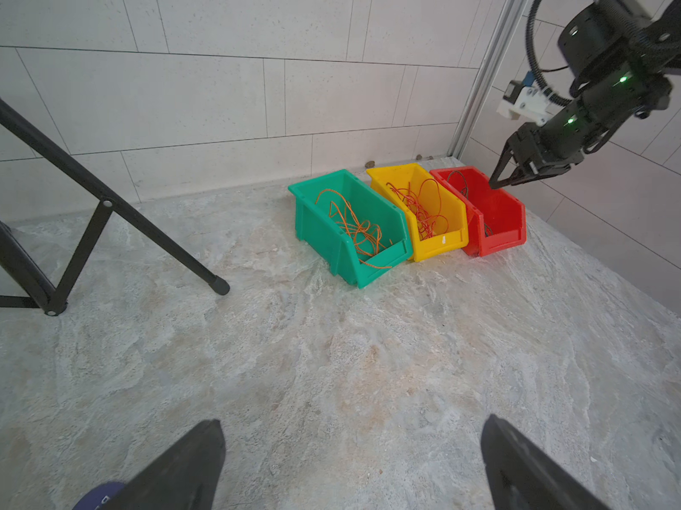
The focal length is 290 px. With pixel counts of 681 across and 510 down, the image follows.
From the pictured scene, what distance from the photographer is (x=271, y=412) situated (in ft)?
0.963

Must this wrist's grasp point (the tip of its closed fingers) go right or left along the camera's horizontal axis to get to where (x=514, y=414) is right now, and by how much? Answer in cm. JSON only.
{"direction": "right", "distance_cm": 20.0}

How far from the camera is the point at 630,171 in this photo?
526 mm

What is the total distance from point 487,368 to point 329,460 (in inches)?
8.87

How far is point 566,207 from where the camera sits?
0.628m

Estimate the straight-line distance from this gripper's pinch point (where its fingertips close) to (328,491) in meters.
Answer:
0.217

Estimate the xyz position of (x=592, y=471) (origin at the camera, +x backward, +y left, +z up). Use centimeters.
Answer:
(-28.5, -27.4, -22.0)

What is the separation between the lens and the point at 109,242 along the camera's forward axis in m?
0.426

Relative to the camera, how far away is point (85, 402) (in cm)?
28.2

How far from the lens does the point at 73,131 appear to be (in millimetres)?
428

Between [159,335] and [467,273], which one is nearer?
[159,335]

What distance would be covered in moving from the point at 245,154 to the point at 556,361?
1.986ft

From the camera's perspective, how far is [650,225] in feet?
1.688

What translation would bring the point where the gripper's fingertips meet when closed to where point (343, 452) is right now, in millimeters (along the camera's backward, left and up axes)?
(-182, 1, -129)

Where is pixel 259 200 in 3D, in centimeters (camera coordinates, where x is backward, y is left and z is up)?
(-53.8, 14.8, 9.2)

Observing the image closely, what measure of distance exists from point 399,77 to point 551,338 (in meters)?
0.554

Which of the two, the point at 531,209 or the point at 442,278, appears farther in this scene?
the point at 531,209

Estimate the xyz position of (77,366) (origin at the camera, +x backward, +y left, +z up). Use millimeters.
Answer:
(-305, 271, -108)

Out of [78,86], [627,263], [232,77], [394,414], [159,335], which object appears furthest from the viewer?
[627,263]

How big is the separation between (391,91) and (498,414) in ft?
1.984

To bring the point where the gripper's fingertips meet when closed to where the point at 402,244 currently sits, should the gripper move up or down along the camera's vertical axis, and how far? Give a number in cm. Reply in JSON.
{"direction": "up", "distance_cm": 6.8}

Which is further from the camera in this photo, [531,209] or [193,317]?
[531,209]

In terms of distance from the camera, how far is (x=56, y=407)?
0.278m

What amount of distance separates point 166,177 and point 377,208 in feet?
1.211

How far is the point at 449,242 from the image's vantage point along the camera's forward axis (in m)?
0.468

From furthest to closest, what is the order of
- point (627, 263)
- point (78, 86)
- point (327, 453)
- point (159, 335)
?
point (627, 263)
point (78, 86)
point (159, 335)
point (327, 453)

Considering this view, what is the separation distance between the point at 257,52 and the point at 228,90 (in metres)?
0.074
